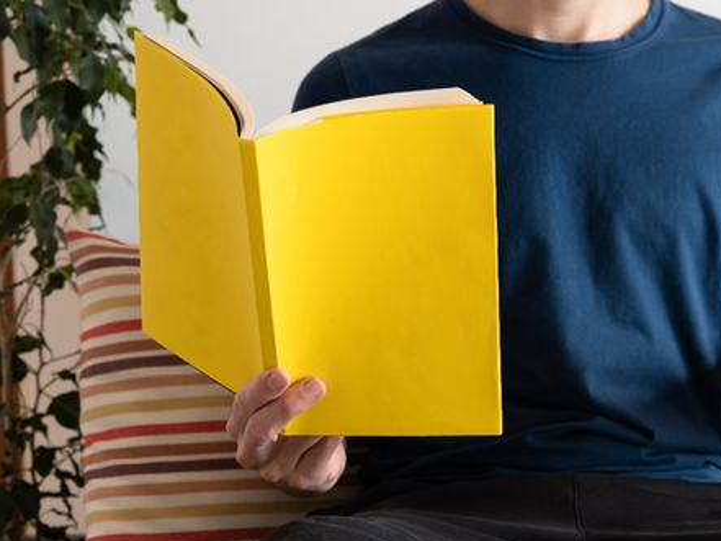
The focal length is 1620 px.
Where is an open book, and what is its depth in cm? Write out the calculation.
Location: (322, 247)
Opposite edges: (139, 113), (499, 381)
Apparent span = √((499 - 139)² + (381 - 113)²) = 449 px
Real span ≈ 28.8 cm
Depth = focal length × real span / apparent span = 1620 × 28.8 / 449 = 103.9 cm
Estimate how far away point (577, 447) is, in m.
1.265
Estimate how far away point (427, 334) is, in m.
1.052
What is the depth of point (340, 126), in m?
1.009
